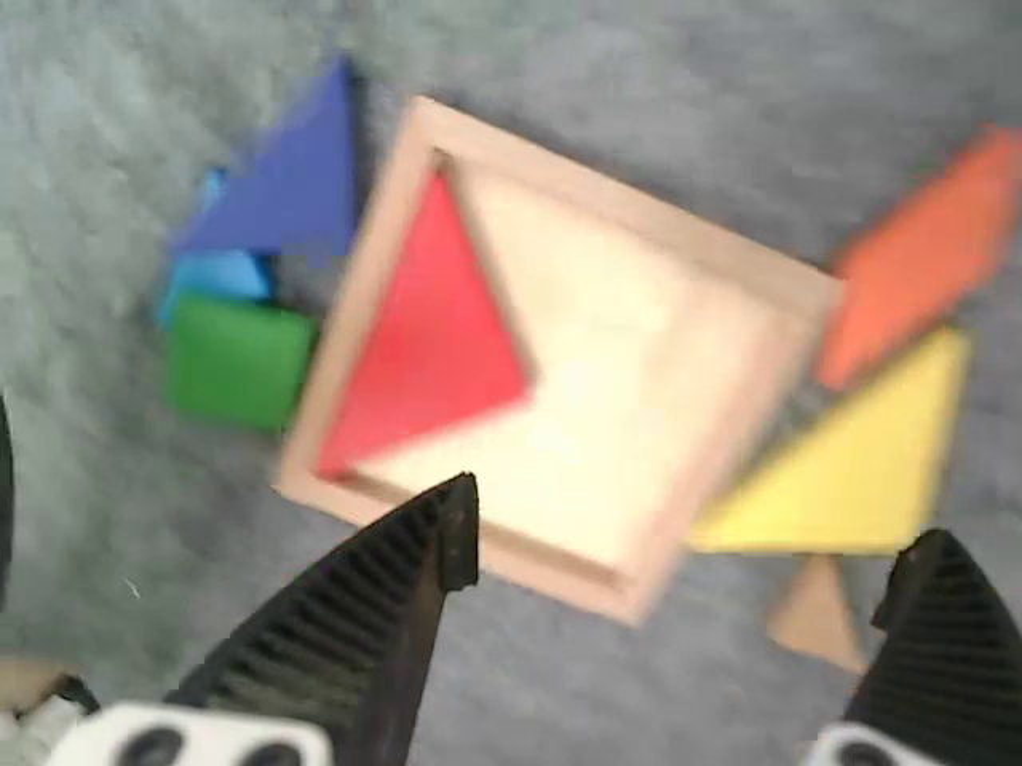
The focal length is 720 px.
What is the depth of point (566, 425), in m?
0.216
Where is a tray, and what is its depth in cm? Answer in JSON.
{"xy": [631, 205], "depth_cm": 18.8}
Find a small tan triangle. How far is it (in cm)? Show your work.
Pixel: (815, 615)
Endpoints: (769, 631), (850, 610)
Apparent size = √((850 − 769)² + (631 − 610)²) = 84 px
True size ≈ 2.7 cm
Depth = focal length × true size ÷ apparent size = 720 × 2.7 ÷ 84 = 23.1 cm
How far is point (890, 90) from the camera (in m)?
0.181
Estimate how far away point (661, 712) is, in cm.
25.2
